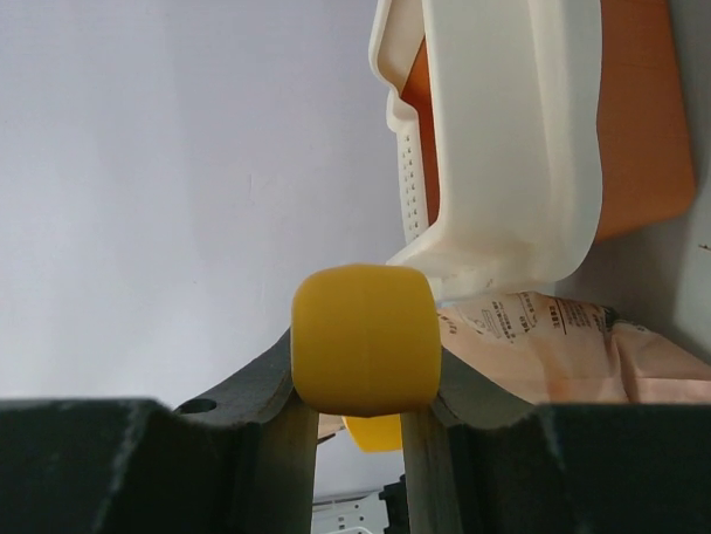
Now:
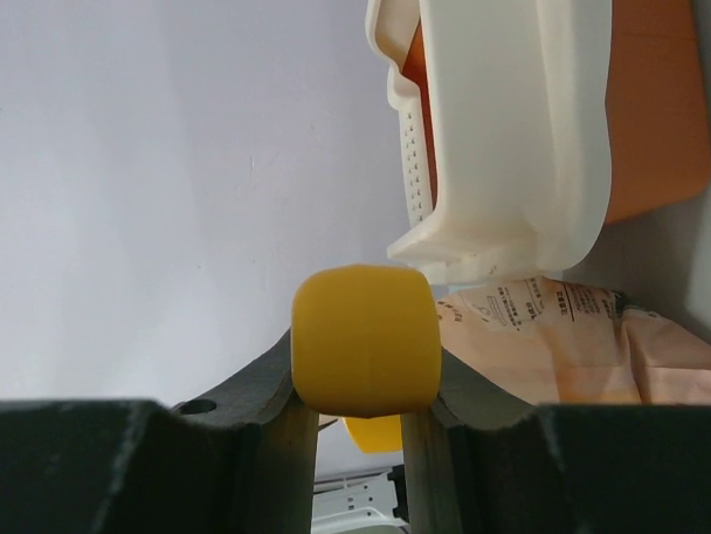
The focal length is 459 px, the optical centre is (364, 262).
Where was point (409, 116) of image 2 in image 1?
[407, 138]
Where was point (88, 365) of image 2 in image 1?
[76, 379]
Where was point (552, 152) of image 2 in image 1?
[547, 168]
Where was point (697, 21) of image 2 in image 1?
[679, 55]
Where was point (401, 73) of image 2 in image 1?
[400, 97]
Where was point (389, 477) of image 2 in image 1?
[381, 496]
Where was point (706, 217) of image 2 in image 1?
[691, 235]
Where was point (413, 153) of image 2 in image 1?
[410, 174]
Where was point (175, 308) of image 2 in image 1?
[168, 323]
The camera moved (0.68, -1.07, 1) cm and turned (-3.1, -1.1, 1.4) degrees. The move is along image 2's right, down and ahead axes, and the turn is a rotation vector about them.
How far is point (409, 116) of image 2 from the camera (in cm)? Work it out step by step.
Same point in image 1: (407, 138)
Lens distortion: small
With the camera's turn undone = (407, 138) rotated by (3.1, 1.1, -1.4) degrees = (413, 110)
Disparity in y = 110 - 116 = -6 px, too small to triangulate
Estimated depth: about 56.3 cm
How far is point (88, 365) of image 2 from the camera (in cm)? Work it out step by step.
Same point in image 1: (76, 379)
Lens distortion: small
With the camera's turn undone = (76, 379) rotated by (3.1, 1.1, -1.4) degrees = (94, 358)
Disparity in y = 358 - 365 = -7 px, too small to triangulate
Estimated depth: about 85.6 cm
